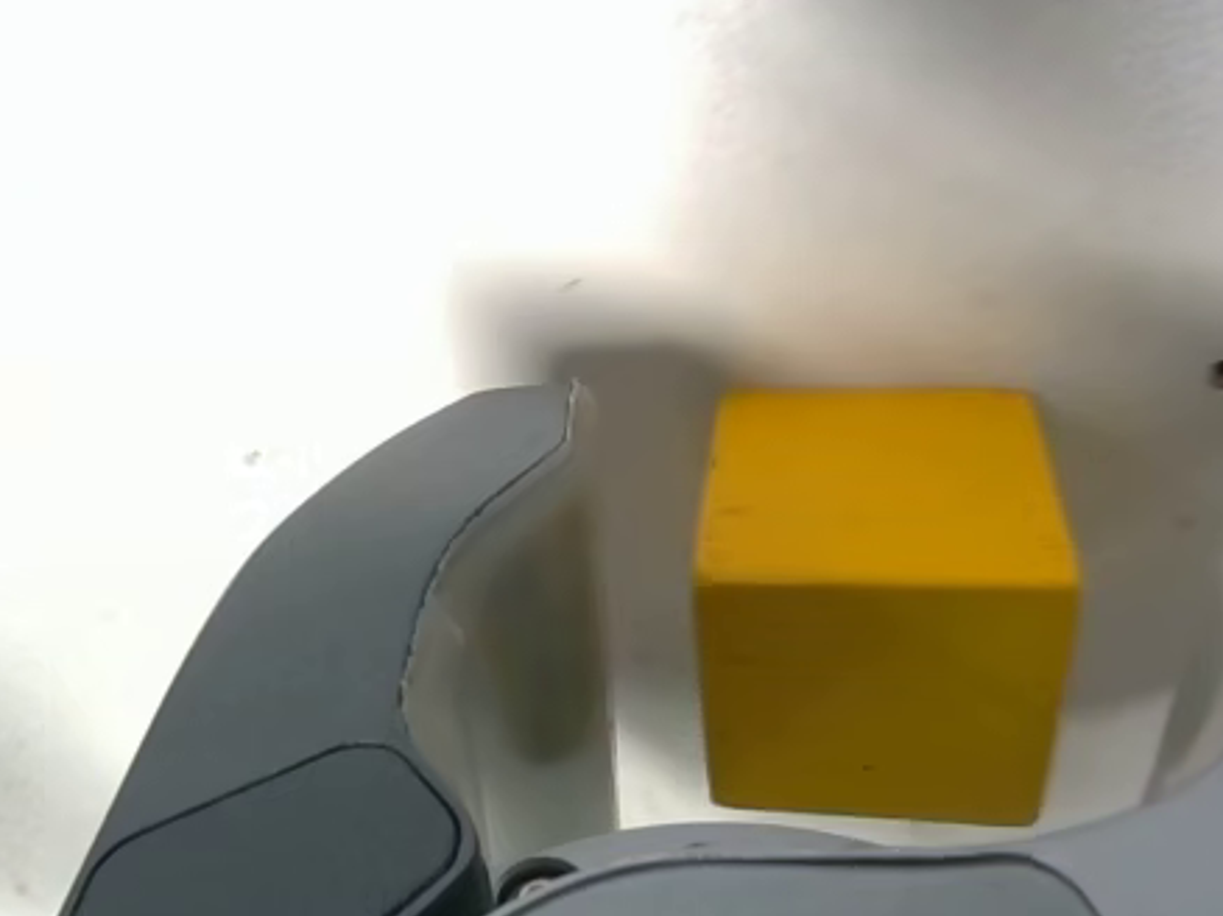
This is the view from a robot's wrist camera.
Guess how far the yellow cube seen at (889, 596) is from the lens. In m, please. 0.113 m
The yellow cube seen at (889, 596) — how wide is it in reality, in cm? 3.9 cm
